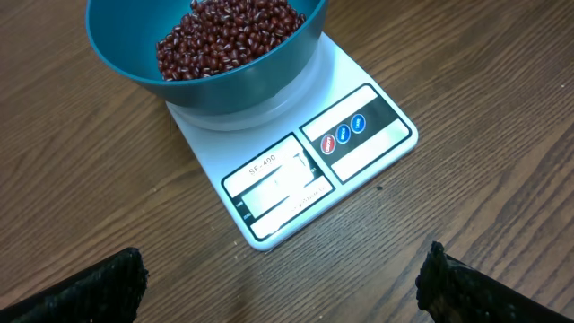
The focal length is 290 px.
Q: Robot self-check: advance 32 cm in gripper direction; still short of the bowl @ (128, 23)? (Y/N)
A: N.
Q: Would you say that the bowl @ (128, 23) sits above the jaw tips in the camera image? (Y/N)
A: Y.
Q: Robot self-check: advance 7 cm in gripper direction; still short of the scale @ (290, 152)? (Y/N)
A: Y.
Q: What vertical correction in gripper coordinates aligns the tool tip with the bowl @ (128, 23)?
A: 7.0 cm up.
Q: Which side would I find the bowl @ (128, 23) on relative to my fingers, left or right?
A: Left.
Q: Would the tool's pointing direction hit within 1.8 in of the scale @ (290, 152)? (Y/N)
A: Y.
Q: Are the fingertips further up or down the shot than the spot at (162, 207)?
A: Down.
